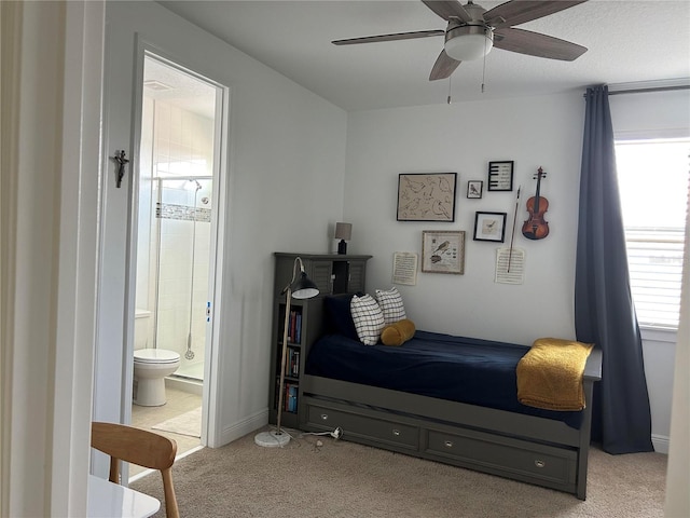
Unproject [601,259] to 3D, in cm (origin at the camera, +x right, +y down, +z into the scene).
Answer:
(183, 0, 370)

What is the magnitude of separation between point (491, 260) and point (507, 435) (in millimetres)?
1534

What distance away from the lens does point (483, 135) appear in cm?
425

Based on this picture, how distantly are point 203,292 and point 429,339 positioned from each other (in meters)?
2.10

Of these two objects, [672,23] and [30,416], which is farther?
[672,23]

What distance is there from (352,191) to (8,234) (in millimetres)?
4379

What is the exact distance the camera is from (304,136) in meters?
4.14

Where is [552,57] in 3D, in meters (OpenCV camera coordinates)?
(1.01, -0.98, 2.52)

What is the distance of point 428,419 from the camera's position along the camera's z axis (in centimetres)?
335

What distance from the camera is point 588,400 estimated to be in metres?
2.88

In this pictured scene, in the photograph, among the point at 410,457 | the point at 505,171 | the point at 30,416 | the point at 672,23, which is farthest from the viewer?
the point at 505,171

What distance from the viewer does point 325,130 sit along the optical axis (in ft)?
14.6

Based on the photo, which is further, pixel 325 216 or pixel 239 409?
pixel 325 216

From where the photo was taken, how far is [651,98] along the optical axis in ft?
12.1

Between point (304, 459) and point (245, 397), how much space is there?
655mm

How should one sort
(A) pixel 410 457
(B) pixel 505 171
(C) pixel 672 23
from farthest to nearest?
1. (B) pixel 505 171
2. (A) pixel 410 457
3. (C) pixel 672 23

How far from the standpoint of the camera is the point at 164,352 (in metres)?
4.28

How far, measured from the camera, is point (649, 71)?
342 cm

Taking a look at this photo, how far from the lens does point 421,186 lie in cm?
448

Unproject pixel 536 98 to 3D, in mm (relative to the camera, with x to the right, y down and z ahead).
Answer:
(1500, -1255, 4055)

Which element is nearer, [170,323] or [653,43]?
[653,43]

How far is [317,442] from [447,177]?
237 centimetres

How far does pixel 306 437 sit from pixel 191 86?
283 cm
